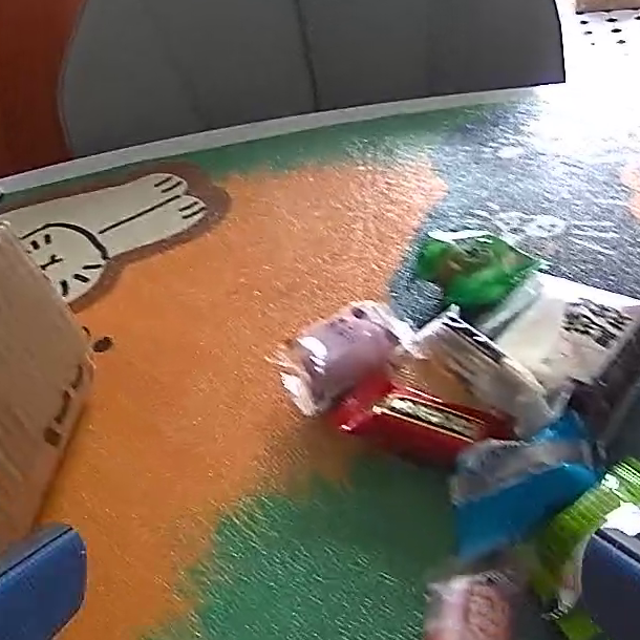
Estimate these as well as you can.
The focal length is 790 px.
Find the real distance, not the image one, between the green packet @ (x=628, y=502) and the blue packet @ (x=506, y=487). 4.2 centimeters or so.
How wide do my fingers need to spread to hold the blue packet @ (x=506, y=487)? About 3.2 centimeters.
